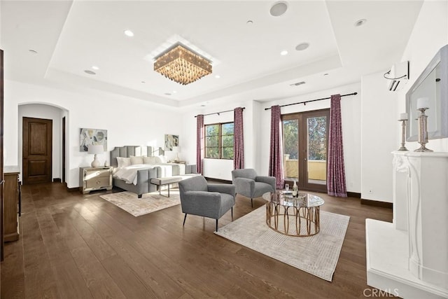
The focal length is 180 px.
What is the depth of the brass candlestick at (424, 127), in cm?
162.0
